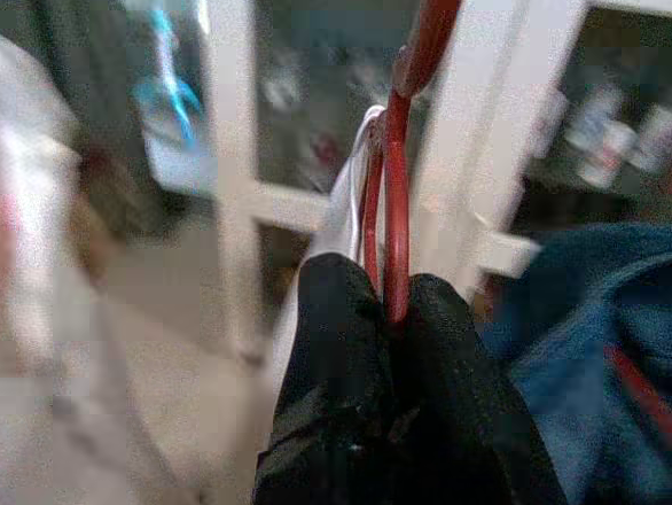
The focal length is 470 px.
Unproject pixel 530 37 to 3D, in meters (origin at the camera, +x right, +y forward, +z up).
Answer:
(0.202, 0.468, 0.223)

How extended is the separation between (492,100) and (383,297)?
1.650ft

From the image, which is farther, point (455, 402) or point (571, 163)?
point (571, 163)

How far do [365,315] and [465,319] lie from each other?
1.7 cm

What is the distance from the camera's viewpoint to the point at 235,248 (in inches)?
30.36

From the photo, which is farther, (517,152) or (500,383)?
(517,152)

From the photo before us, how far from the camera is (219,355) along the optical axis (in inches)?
39.00

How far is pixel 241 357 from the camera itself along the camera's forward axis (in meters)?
0.992

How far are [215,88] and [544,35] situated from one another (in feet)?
1.297

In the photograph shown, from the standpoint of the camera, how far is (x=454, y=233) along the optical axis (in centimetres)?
65.0

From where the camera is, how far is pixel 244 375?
0.969 metres

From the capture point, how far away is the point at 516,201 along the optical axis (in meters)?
0.636

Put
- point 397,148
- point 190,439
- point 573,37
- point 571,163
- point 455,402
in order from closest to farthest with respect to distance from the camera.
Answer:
point 455,402
point 397,148
point 573,37
point 571,163
point 190,439

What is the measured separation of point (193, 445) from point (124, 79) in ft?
2.337

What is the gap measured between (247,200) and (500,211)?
363 millimetres

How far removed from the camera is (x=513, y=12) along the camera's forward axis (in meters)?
0.456

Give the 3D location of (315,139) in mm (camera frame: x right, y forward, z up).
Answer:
(-32, 733, 180)

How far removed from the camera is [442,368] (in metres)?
0.065

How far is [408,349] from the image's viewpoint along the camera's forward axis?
0.073 metres

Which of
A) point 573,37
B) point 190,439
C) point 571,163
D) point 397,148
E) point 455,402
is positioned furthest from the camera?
point 190,439

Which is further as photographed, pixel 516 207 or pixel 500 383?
pixel 516 207

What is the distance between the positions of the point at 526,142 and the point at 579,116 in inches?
4.43

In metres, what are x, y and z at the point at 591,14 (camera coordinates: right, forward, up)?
(0.256, 0.451, 0.239)
